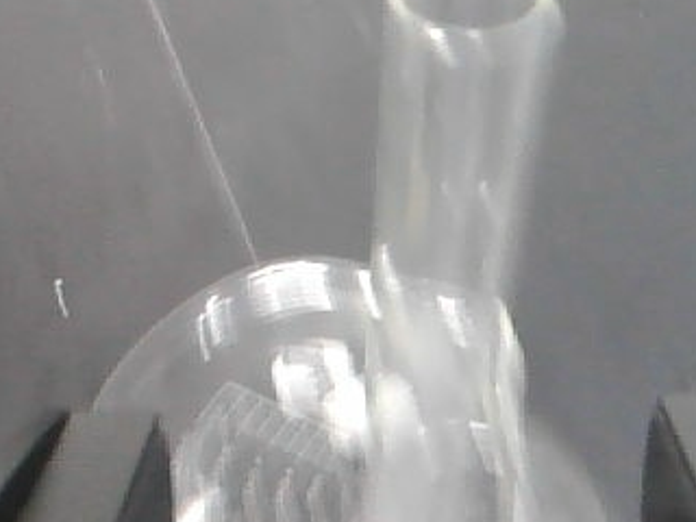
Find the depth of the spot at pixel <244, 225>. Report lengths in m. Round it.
0.32 m
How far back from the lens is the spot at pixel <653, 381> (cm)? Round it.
25 cm
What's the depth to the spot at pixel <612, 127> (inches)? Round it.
11 in
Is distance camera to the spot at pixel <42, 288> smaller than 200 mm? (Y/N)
N
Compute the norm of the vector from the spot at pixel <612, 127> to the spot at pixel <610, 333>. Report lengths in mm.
57 mm
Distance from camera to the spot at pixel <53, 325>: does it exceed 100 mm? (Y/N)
Y
